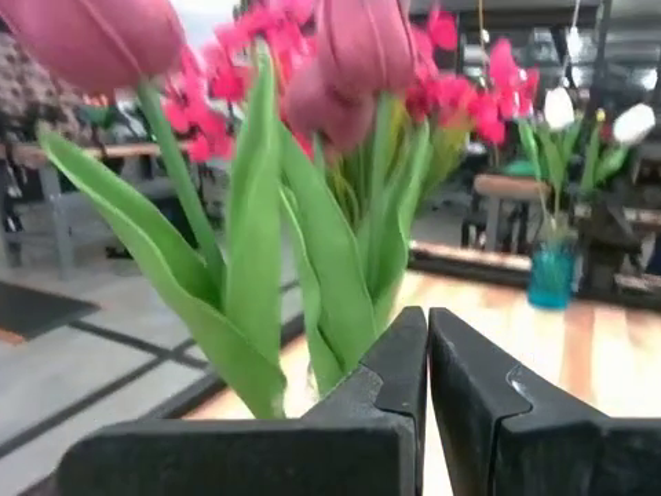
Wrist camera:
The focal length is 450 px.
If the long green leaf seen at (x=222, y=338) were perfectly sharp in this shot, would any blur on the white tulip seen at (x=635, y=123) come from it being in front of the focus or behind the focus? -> behind the focus
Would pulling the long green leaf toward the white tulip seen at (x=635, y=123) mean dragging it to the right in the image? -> yes
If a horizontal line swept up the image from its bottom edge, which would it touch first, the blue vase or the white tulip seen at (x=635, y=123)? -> the blue vase
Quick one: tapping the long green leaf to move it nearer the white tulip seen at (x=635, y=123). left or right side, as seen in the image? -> left
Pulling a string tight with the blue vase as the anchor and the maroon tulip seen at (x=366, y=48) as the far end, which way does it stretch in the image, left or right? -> left
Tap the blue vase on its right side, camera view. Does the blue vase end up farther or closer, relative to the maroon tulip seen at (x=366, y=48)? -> closer
